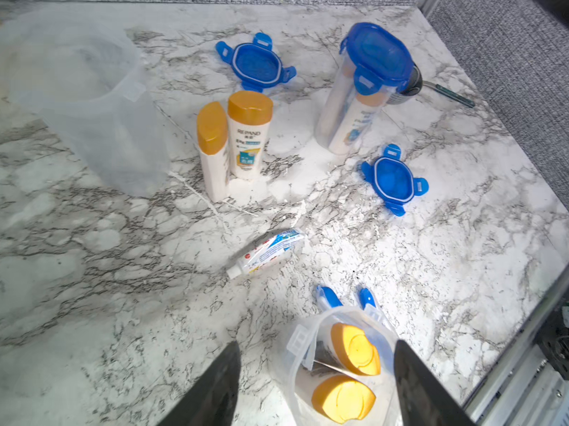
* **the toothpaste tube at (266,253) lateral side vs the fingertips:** left
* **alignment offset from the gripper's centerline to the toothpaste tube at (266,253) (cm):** 5 left, 7 down
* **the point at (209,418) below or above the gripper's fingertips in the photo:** below
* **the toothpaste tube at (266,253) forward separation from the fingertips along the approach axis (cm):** 17
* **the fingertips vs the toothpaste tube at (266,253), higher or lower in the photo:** lower
